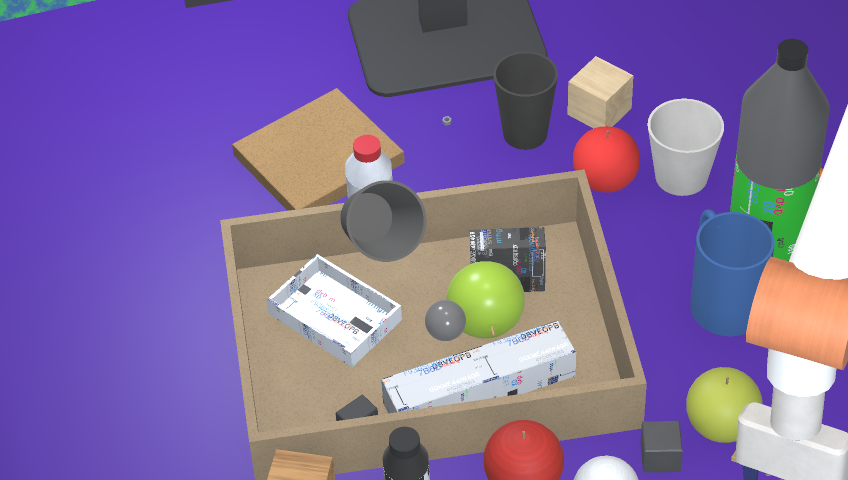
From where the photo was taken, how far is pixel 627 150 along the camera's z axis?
2.38m

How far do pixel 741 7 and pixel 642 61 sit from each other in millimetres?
156

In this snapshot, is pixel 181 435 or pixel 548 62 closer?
pixel 181 435

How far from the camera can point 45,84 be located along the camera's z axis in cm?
256.5

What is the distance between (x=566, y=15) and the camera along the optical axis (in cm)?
261.6

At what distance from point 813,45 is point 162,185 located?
0.79 meters

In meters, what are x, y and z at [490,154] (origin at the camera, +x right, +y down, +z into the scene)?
(0.076, -0.098, 2.464)

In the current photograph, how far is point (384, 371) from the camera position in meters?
2.25

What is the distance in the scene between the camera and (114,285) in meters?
2.35

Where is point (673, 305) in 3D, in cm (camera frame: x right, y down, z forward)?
(26.8, 7.0, 230.6)

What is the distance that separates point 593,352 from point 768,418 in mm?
347

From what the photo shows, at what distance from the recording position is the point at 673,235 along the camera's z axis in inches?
93.42

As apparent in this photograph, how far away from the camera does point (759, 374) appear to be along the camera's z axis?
7.350 feet

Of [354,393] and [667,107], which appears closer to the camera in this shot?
[354,393]

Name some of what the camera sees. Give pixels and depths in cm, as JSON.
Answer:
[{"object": "cube", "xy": [661, 446], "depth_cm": 213.6}, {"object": "cup", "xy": [525, 97], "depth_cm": 238.9}]

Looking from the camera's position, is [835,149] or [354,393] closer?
[835,149]

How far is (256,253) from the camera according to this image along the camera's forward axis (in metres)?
2.34

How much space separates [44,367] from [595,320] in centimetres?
58.9
